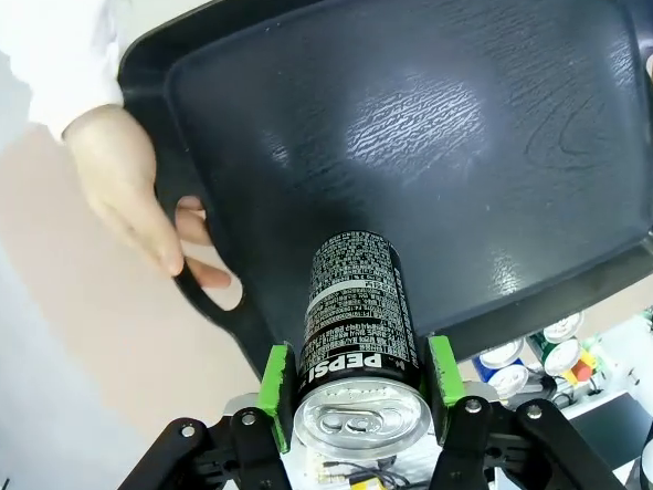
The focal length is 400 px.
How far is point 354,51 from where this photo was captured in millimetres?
231

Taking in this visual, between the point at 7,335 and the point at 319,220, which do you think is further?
the point at 7,335

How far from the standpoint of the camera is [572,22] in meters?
0.22

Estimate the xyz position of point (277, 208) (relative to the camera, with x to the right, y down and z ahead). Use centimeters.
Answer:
(-3.3, -2.5, 27.2)

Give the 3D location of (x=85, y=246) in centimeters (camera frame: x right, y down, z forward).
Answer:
(-31.7, 0.0, 46.4)

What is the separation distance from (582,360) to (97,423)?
235.7 cm

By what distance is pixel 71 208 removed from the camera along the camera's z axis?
1.449 ft

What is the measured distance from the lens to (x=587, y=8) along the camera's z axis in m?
0.22

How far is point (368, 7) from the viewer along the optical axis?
220 mm

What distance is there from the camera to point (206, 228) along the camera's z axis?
0.879ft

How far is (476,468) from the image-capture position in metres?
0.08

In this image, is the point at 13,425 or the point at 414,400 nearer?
the point at 414,400

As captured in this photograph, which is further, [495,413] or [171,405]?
[171,405]

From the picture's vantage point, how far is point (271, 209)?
272 mm

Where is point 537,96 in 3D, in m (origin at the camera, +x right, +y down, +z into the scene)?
(0.149, -0.106, 0.244)

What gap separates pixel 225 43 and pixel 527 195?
23.6cm

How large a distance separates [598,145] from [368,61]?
0.632ft

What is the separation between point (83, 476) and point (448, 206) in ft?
10.39

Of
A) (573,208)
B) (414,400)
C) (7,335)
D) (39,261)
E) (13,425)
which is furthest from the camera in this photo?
(13,425)

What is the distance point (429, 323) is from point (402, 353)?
7.44 inches

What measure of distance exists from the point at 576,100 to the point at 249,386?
1.775 feet

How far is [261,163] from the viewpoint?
0.848 feet

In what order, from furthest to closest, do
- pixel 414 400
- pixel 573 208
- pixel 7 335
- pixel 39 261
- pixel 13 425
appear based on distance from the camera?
1. pixel 13 425
2. pixel 7 335
3. pixel 39 261
4. pixel 573 208
5. pixel 414 400
